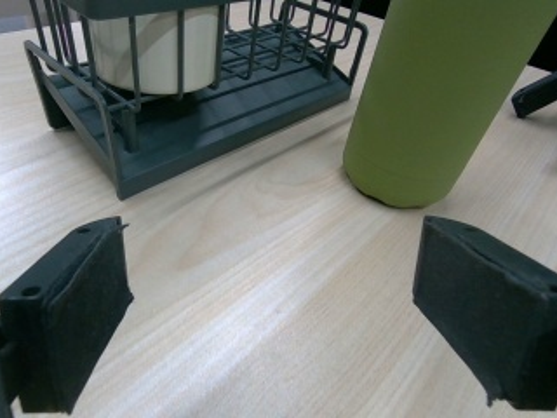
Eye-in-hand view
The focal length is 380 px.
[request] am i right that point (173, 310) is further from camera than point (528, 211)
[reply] No.
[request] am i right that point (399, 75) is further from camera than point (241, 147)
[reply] No.
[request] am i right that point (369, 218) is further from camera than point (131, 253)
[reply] Yes.
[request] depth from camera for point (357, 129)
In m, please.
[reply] It's roughly 0.228 meters from the lens.
